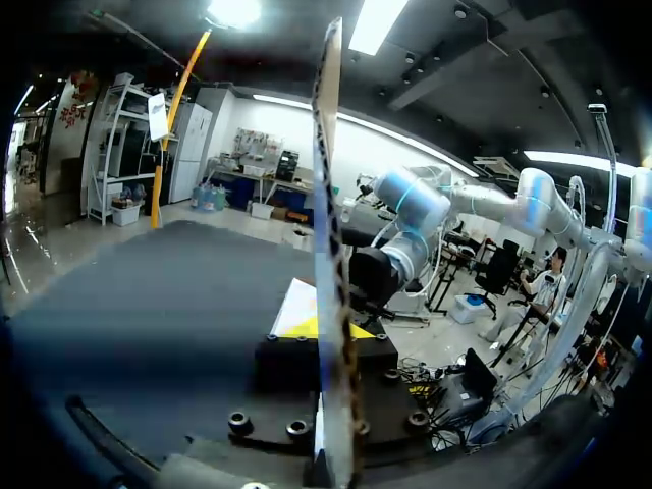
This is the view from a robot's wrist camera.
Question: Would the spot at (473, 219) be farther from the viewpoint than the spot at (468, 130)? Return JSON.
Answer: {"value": true}

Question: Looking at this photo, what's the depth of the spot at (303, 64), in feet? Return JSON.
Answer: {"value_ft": 10.7}

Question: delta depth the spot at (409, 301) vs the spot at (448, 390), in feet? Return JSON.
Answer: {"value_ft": 3.5}

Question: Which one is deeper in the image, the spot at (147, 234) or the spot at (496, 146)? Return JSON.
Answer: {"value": "spot at (496, 146)"}

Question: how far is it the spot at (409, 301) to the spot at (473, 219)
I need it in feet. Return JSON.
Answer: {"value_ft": 15.7}

